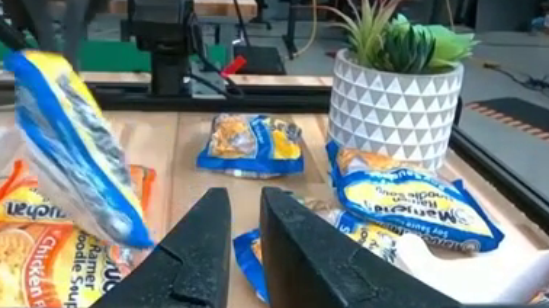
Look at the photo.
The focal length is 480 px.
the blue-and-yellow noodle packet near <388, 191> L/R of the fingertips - right
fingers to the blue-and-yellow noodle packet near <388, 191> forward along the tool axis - 28.6 cm
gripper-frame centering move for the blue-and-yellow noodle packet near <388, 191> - right by 15.2 cm, down by 14.3 cm
